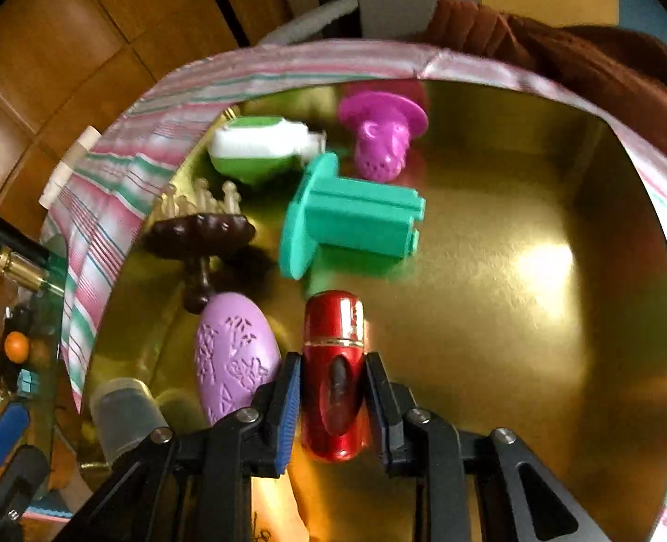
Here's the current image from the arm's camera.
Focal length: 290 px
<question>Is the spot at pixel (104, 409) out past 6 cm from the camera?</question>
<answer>Yes.</answer>
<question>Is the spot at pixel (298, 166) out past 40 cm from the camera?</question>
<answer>No.</answer>
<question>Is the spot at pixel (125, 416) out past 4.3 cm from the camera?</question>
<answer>Yes.</answer>
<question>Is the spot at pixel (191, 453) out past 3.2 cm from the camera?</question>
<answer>Yes.</answer>
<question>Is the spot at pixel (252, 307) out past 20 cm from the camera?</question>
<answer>No.</answer>
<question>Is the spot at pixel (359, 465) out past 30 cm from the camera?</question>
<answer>No.</answer>
